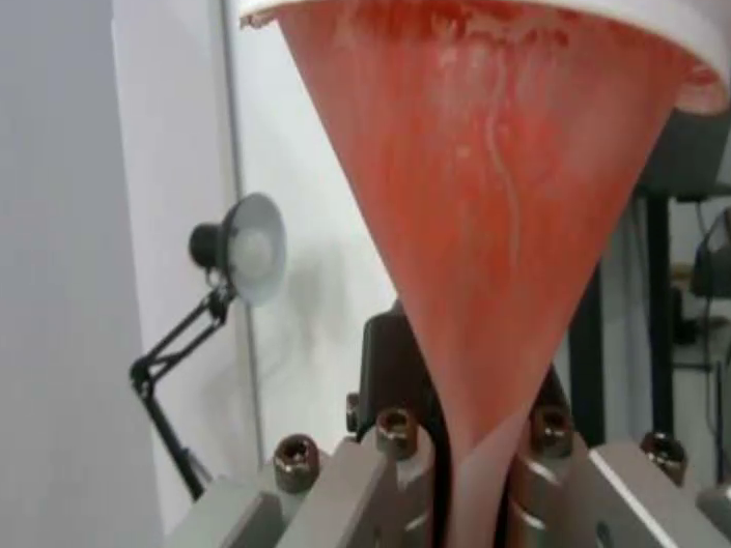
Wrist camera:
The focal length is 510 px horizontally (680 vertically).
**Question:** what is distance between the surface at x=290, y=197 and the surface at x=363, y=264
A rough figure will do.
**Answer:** 0.19 m

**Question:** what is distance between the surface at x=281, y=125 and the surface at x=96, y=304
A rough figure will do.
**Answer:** 0.57 m

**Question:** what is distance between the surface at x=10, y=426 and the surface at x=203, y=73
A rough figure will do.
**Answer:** 0.66 m

